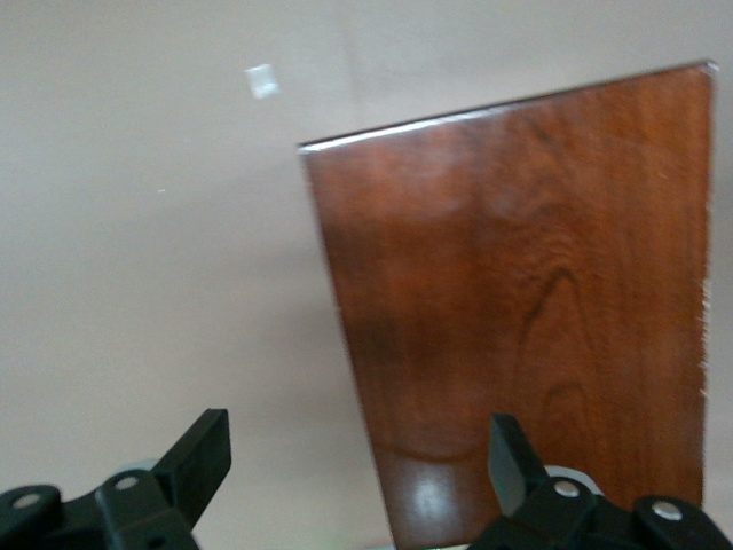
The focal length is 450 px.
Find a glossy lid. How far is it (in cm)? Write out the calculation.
Position in the image: (514, 298)
Endpoints: (349, 355), (704, 282)
Span in the image = √((704 - 349)² + (355 - 282)²) = 362 px
Actual span ≈ 25.2 cm
Distance = focal length · actual span / span in the image = 450 · 25.2 / 362 = 31.3 cm
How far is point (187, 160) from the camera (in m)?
0.487
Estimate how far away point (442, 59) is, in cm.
45.6
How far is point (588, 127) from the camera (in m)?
0.275
